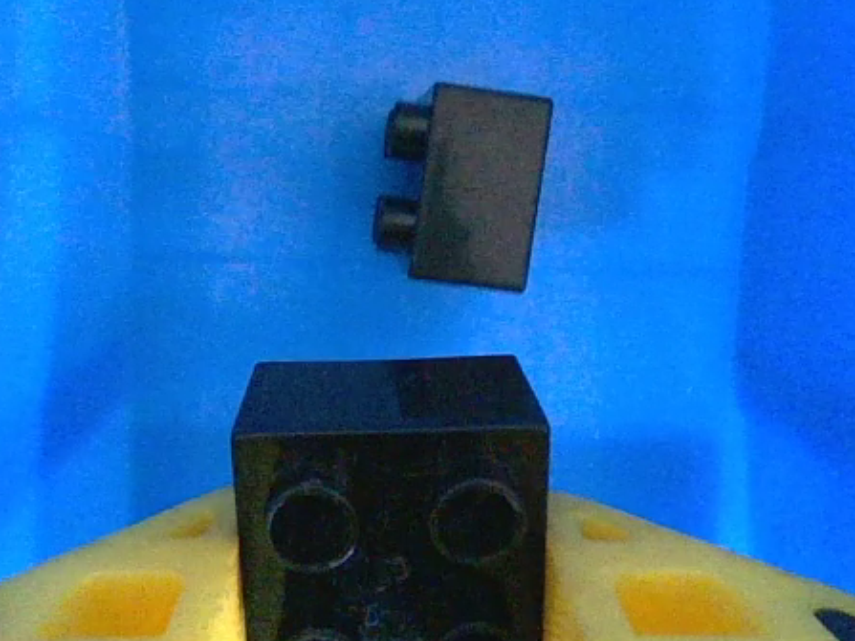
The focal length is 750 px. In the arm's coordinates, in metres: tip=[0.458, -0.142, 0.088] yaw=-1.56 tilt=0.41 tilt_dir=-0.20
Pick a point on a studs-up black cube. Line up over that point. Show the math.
Studs-up black cube: pixel (393, 477)
Going straight down, the gripper lands at: (395, 535)
Gap right in the image: about -0.002 m
Gap up in the image: about 0.013 m
Image right, in the arm's axes = (cos(yaw), sin(yaw)) = (cos(-1.56), sin(-1.56)) = (0.011, -1.000)
Image up, in the arm's axes = (-sin(yaw), cos(yaw)) = (1.000, 0.011)
Move = gap right * image right + gap up * image up = -0.002 * (0.011, -1.000) + 0.013 * (1.000, 0.011) = (0.013, 0.002) m
Target = tip + move = (0.458, -0.142) + (0.013, 0.002) = (0.471, -0.140) m
Distance to move = sqrt(0.013^2 + 0.002^2) = 0.013 m
Lined up already (within 0.02 m)? 0.013 < 0.02, so yes
